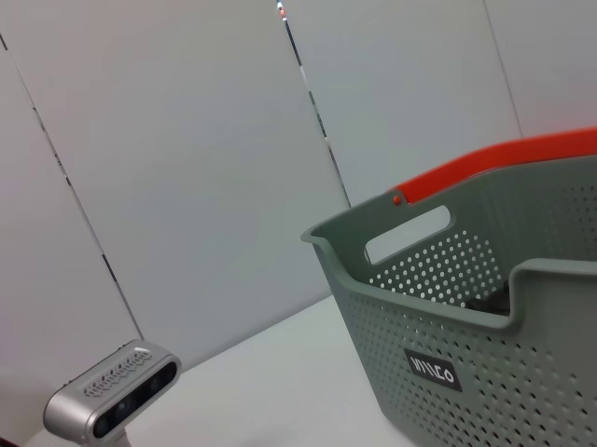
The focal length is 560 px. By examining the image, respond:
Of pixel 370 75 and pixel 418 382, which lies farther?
pixel 370 75

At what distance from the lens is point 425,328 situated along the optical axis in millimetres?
377

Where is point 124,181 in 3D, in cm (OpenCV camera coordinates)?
(-26.2, -6.4, 82.7)

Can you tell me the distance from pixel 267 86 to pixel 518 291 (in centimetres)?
67.3

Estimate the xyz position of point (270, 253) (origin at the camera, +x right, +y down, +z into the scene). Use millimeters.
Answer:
(-55, 47, 905)

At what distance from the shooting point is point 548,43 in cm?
54.1

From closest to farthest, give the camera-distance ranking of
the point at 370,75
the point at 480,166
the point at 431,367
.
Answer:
the point at 431,367 → the point at 480,166 → the point at 370,75

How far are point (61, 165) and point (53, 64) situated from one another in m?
0.138

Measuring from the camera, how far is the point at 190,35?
84.1 centimetres

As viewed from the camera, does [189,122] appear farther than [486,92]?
Yes

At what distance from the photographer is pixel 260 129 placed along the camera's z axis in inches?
34.83

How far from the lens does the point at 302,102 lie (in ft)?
2.959

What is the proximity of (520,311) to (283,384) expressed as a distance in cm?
45.4

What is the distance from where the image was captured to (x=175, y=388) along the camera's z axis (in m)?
0.805

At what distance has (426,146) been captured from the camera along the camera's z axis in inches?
29.46

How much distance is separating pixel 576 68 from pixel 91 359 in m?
0.723

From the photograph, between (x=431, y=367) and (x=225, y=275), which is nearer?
(x=431, y=367)

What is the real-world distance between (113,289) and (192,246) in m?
0.129

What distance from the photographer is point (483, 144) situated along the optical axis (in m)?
0.663

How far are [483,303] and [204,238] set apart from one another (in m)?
0.442

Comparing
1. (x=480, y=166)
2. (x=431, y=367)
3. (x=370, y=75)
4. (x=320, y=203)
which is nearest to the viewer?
(x=431, y=367)

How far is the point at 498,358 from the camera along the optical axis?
32.4cm

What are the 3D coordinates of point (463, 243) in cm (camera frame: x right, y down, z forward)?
(17.2, 2.0, 61.2)
